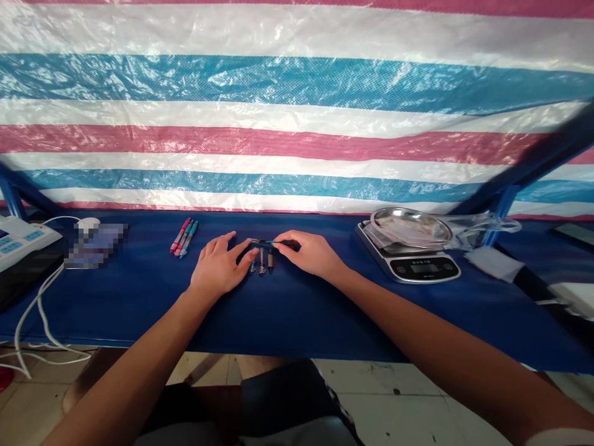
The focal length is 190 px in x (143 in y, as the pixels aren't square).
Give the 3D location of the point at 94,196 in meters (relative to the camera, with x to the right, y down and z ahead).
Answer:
(-0.582, -0.101, 0.449)

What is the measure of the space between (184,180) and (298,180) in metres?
0.300

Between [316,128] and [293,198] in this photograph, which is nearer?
[316,128]

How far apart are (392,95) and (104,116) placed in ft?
1.754

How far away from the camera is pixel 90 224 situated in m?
0.397

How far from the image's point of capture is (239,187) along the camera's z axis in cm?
49.5

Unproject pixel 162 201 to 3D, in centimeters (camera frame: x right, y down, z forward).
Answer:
(-38.4, -8.5, 48.8)

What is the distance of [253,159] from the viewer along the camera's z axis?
1.463 feet

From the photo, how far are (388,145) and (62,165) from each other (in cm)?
74.7

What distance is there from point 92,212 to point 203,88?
0.548m

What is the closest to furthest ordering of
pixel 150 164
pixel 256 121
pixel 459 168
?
pixel 256 121 → pixel 150 164 → pixel 459 168

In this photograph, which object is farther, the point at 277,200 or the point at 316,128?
the point at 277,200

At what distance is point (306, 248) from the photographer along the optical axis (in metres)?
0.375

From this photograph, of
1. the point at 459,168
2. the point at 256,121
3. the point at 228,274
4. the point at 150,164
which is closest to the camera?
the point at 228,274

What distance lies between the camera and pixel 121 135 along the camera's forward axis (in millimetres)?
346

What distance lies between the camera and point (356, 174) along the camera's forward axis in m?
0.499

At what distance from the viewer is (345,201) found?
55.6cm

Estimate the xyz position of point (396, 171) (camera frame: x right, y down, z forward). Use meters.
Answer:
(0.218, -0.156, 0.502)

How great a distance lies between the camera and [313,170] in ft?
1.585

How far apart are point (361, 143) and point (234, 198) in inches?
13.08

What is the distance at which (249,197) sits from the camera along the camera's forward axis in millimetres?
517

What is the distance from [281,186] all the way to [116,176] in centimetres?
43.7

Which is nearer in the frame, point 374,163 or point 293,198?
point 374,163
